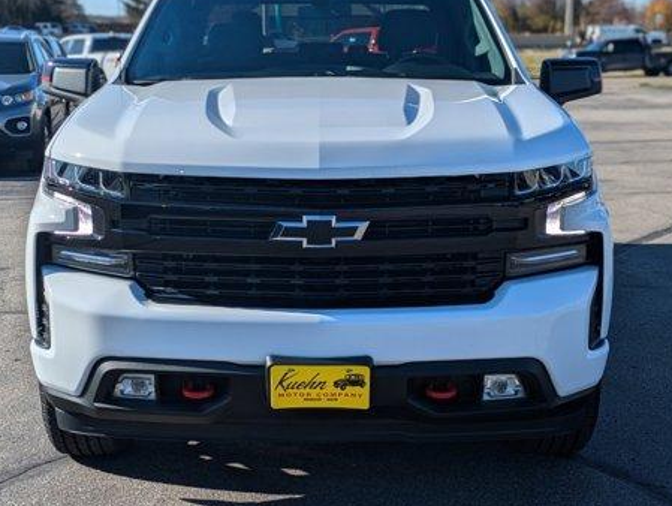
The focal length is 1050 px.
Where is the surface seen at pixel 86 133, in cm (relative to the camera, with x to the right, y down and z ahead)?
(-89, -42, 372)

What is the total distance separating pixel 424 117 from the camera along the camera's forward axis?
3.79 m

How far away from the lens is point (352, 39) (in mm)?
5092

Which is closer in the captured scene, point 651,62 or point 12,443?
point 12,443

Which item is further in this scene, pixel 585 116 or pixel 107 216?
pixel 585 116

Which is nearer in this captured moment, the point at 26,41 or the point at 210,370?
the point at 210,370

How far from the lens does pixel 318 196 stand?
339 cm

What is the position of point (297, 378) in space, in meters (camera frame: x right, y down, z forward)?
(-0.12, 0.40, 3.36)

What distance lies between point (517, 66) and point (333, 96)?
3.60 ft

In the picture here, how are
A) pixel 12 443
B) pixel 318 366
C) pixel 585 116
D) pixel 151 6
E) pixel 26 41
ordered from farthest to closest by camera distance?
pixel 585 116 > pixel 26 41 > pixel 151 6 > pixel 12 443 > pixel 318 366

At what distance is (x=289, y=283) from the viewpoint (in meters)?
3.46

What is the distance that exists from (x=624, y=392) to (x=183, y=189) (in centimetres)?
266

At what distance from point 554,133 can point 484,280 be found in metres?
0.62

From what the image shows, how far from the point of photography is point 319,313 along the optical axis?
3.39m

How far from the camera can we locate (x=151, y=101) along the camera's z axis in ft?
13.5

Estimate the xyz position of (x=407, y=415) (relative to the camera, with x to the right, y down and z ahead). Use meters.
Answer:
(0.24, 0.53, 3.47)

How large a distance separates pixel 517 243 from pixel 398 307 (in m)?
0.45

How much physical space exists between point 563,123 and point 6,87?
10.0 metres

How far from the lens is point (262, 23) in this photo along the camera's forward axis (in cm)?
513

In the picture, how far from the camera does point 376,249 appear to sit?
341cm

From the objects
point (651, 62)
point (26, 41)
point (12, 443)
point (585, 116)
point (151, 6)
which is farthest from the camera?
point (651, 62)

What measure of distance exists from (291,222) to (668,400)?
2473 millimetres

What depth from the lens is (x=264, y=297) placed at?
3474 millimetres
